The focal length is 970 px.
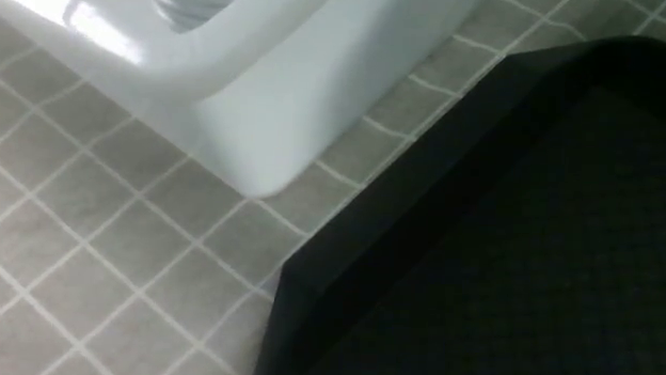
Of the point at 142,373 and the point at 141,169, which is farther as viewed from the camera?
the point at 141,169

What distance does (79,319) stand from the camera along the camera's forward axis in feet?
1.64

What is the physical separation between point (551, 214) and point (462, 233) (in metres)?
0.05

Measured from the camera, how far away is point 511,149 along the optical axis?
50.0cm

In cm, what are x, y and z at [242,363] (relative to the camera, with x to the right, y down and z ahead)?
(-4.3, 8.5, 46.7)

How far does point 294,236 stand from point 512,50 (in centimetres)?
16.8

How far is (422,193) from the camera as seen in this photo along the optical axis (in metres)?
0.47

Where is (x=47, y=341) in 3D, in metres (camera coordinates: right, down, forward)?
(-0.142, 0.077, 0.494)

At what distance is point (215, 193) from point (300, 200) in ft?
0.16

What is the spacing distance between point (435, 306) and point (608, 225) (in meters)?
0.10

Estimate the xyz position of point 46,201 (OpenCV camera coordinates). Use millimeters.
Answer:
(-158, 8, 547)

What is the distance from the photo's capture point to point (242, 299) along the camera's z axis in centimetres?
48.8

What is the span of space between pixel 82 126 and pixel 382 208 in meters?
0.20

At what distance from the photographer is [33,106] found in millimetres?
592

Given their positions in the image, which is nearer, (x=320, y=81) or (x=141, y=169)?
(x=320, y=81)

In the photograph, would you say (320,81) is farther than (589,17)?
No

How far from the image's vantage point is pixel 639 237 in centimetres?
46.5

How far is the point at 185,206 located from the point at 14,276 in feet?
0.31

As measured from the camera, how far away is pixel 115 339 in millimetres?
488

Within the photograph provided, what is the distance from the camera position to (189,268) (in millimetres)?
504

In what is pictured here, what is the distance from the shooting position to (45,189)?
0.55 m
